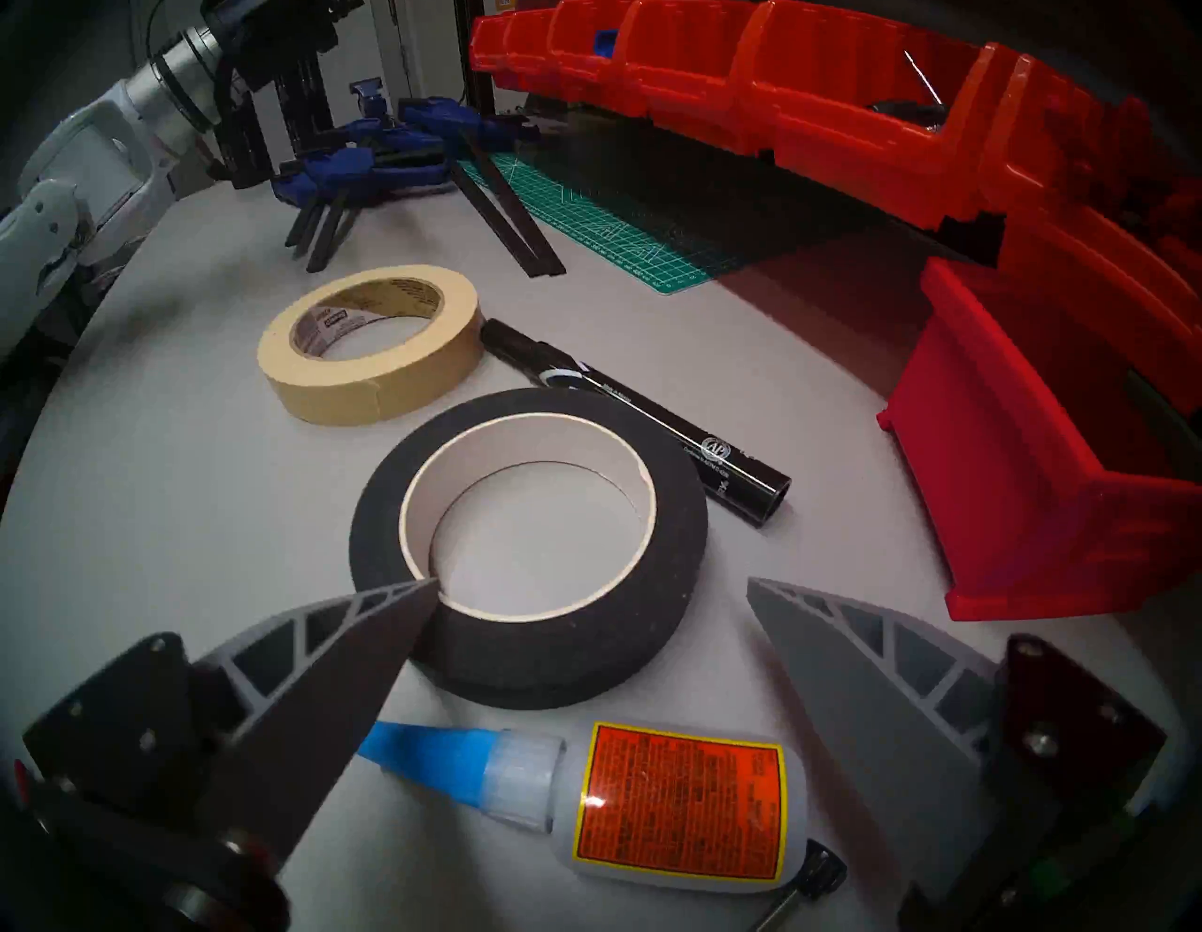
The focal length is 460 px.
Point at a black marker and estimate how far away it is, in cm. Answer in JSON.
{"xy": [744, 483], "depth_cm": 15.8}
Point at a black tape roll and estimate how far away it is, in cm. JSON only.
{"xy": [565, 658], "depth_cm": 11.0}
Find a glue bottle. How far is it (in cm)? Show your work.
Pixel: (644, 803)
Opposite edges: (575, 870), (591, 724)
Apparent size = sqrt((591 - 575)**2 + (870 - 724)**2) = 147 px
True size ~ 3.1 cm
Distance = focal length * true size / apparent size = 460 * 3.1 / 147 = 9.7 cm
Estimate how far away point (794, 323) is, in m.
0.25
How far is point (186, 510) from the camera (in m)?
0.17
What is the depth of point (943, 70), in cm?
18.9
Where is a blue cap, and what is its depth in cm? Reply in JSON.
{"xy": [444, 758], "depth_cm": 10.2}
